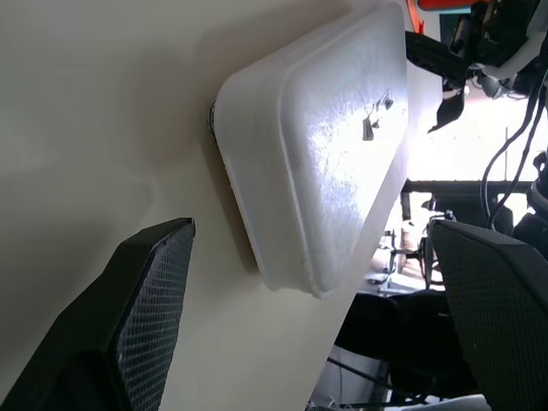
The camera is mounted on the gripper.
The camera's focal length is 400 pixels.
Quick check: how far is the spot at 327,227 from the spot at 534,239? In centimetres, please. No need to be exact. 32
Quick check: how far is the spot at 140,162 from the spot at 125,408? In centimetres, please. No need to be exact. 6
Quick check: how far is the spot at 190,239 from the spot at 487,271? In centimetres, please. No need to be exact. 6
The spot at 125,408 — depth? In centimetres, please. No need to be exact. 6
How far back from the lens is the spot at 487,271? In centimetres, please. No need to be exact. 7
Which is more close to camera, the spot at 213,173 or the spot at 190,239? spot at 190,239
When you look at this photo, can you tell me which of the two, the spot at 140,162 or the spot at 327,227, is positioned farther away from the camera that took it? spot at 327,227
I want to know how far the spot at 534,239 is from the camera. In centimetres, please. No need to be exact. 37
